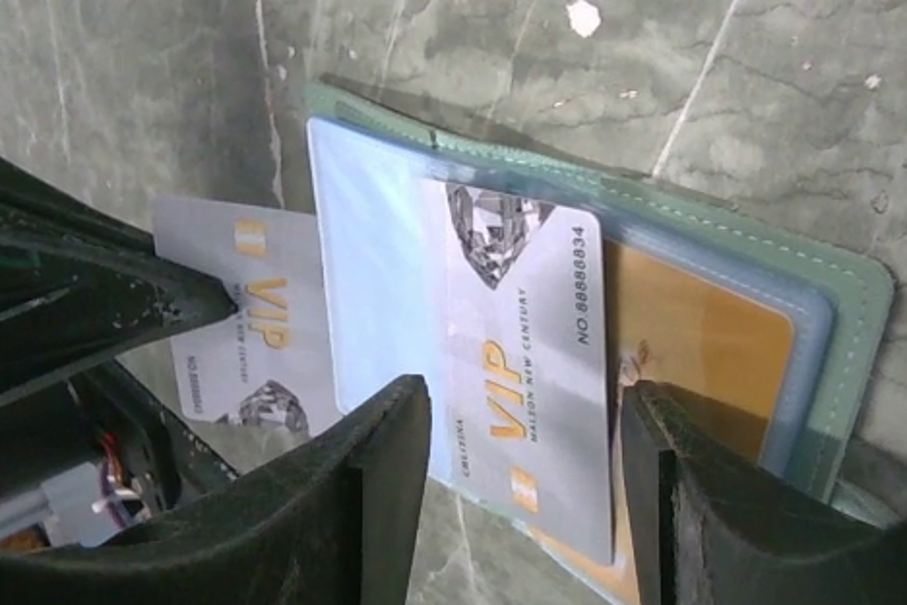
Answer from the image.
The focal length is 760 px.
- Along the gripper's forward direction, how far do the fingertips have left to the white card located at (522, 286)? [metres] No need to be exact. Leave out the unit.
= 0.02
